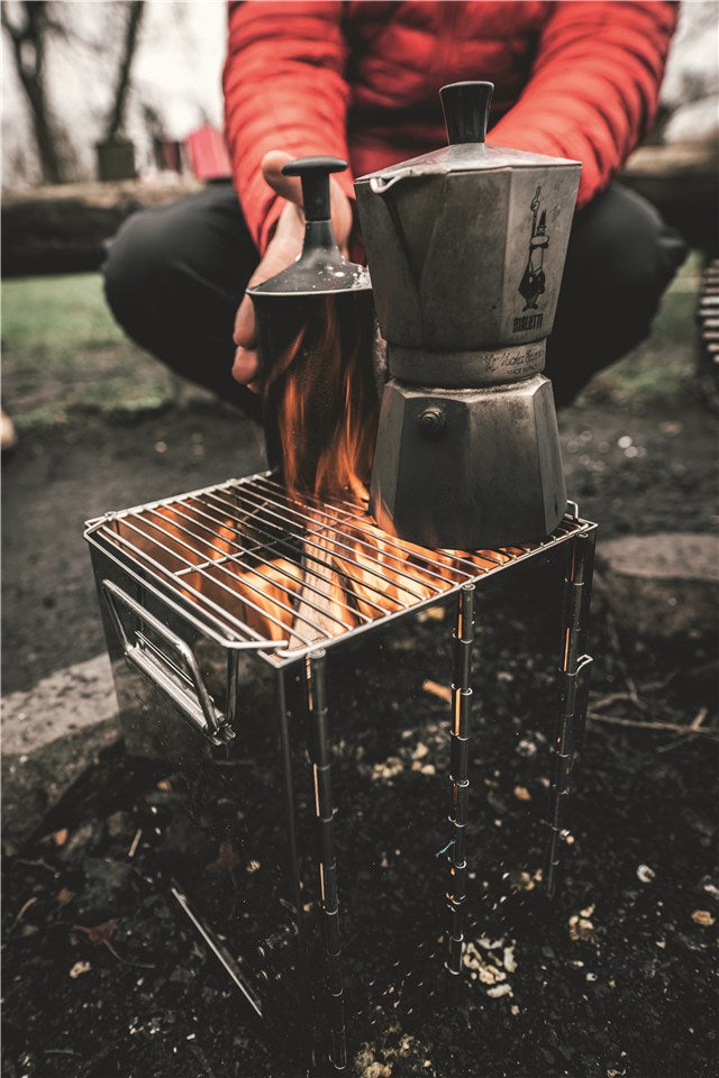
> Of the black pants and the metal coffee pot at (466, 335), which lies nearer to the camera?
In the comparison between the black pants and the metal coffee pot at (466, 335), the closer to the camera is the metal coffee pot.
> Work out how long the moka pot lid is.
A ruler laid along the moka pot lid would read about 3.8 inches.
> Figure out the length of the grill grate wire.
From one end to the other, the grill grate wire is roughly 10.0 inches.
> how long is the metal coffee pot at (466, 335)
At its longest, the metal coffee pot at (466, 335) measures roughly 8.4 inches.
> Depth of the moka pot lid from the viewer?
As far as I can tell, the moka pot lid is 14.9 inches from the camera.
